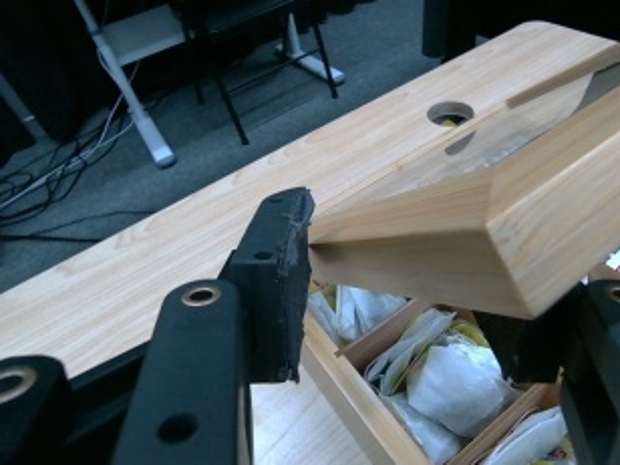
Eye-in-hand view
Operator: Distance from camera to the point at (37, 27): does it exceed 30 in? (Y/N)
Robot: Y
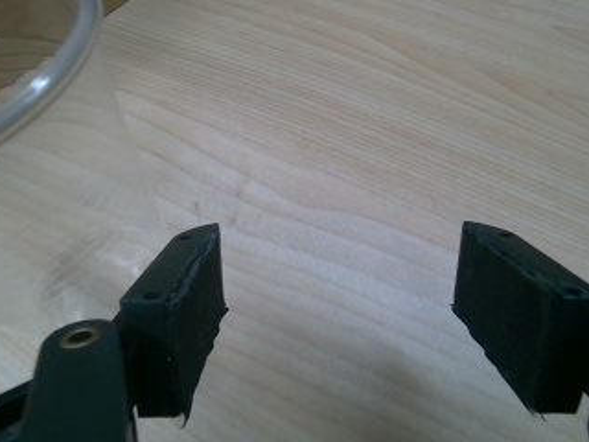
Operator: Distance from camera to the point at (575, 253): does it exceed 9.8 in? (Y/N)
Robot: N
